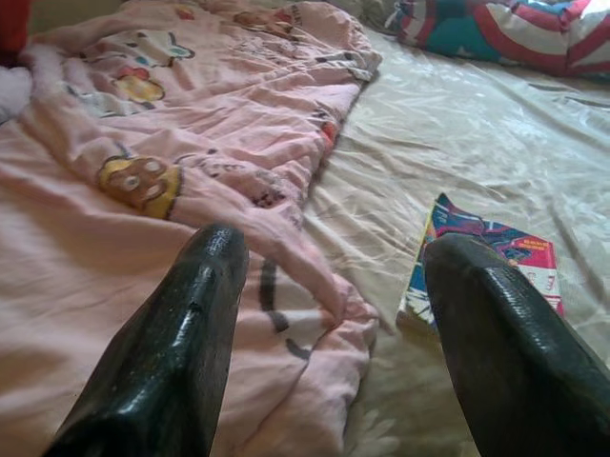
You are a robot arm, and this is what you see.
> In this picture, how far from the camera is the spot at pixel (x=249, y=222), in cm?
Roughly 27.6 cm
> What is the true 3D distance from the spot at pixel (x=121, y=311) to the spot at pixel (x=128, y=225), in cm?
Roughly 6.1 cm
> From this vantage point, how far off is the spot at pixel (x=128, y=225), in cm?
Roughly 26.4 cm
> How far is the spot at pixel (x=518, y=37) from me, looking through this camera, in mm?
Roughly 1076 mm
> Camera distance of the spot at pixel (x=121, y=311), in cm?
Roughly 23.6 cm
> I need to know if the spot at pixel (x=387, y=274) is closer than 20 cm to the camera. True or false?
False
